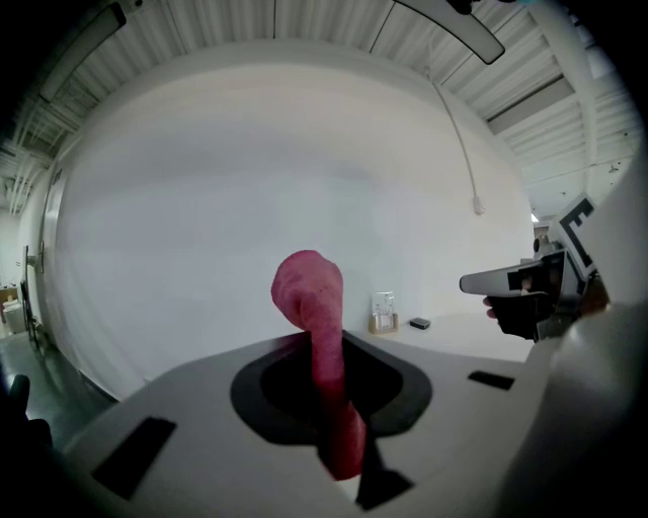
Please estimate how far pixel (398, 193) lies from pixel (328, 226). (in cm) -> ~31.3 cm
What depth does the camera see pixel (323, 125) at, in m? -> ~0.468 m
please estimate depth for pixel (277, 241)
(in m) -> ~0.444 m
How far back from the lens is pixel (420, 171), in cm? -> ~55.0 cm
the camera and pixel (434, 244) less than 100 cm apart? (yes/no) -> Yes
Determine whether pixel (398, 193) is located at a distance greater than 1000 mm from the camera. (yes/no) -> No
